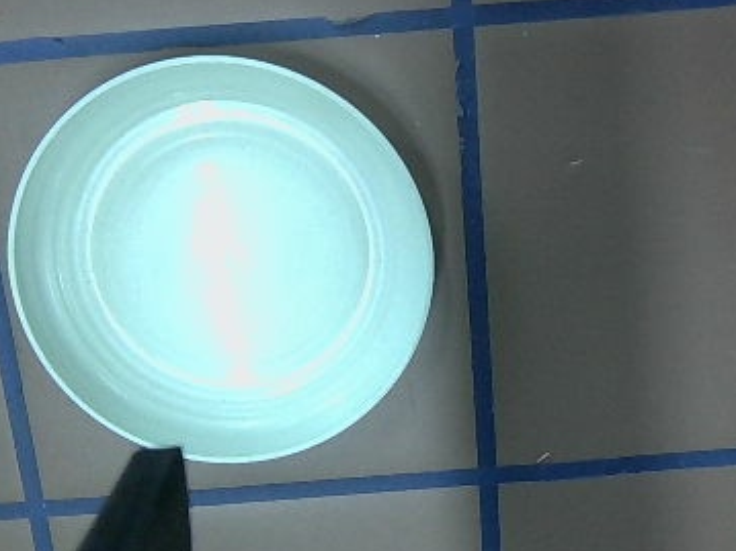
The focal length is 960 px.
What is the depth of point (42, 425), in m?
0.493
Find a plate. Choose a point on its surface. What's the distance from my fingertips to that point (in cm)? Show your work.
Where the fingertips would meet: pixel (474, 465), depth ≈ 15.9 cm
Plate: pixel (222, 261), depth ≈ 46.5 cm
Forward = object depth − fingertip depth = 46.5 − 15.9 = 30.6 cm
Right of the fingertips ≈ -10.0 cm
Down from the fingertips ≈ -2.5 cm
Total distance = √(forward² + right² + down²) = √(30.6² + (-10.0)² + (-2.5)²) = 32.3 cm
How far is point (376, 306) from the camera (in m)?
0.467
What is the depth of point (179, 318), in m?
0.472
